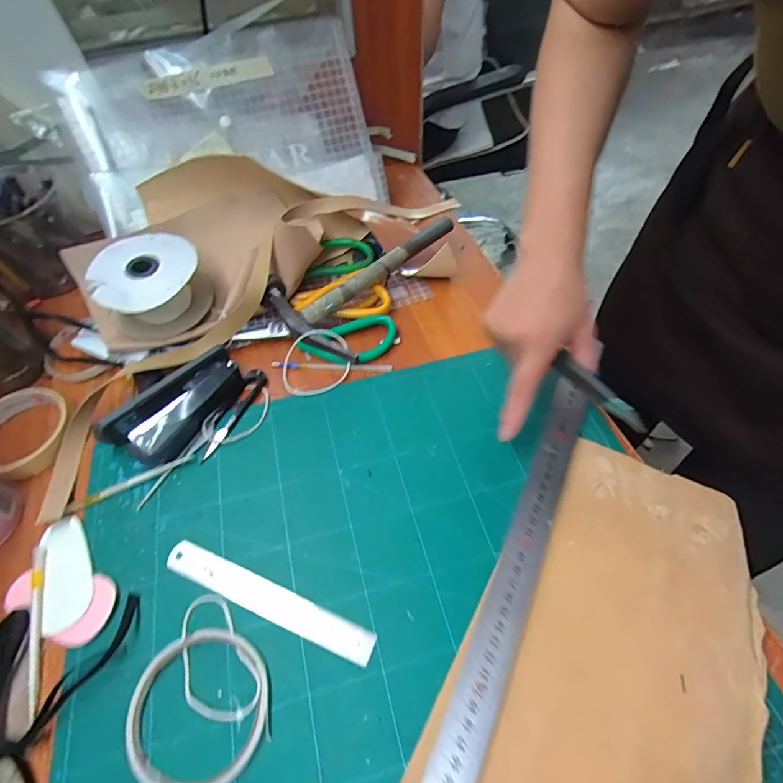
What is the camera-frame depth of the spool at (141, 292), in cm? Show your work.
Edge pixels: (84, 284), (212, 284)
Physical size across the view ≈ 12.9 cm
Size in the image = 212 - 84 = 128 px
Focal length ≈ 440 px
Depth = focal length * physical size / size in the image = 440 * 12.9 / 128 = 44.3 cm
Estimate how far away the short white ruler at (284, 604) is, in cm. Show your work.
Edge pixels: (170, 551), (373, 652)
Physical size across the view ≈ 16.5 cm
Size in the image = sqrt((373 - 170)^2 + (652 - 551)^2) = 227 px
Depth = focal length * physical size / size in the image = 440 * 16.5 / 227 = 32.0 cm
